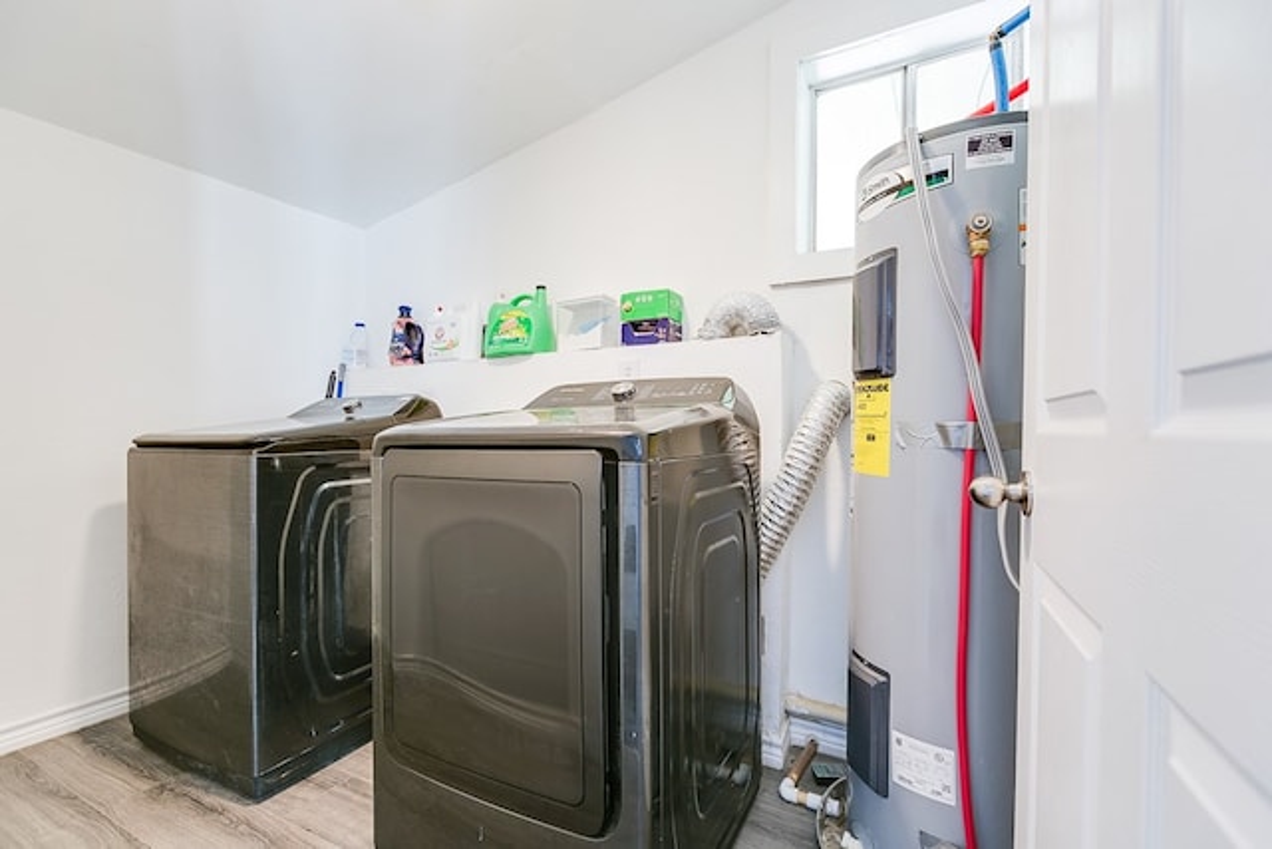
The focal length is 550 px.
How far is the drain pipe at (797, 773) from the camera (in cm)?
149.2
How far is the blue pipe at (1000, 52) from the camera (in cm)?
120.4
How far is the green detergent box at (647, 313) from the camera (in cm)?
197.2
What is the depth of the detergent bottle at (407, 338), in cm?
263.5
